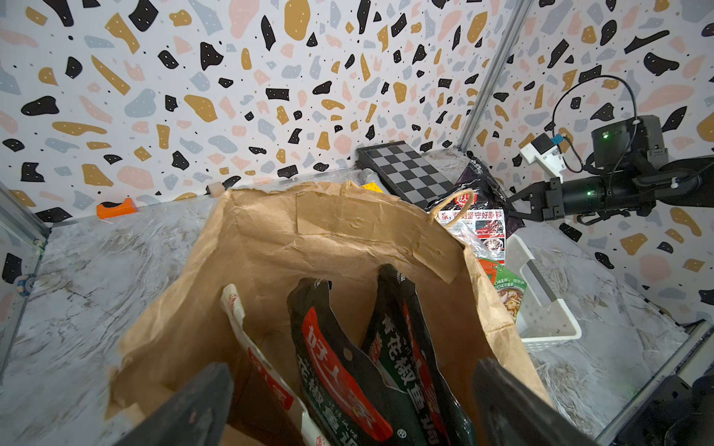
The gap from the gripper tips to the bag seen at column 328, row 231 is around 14.6 centimeters.
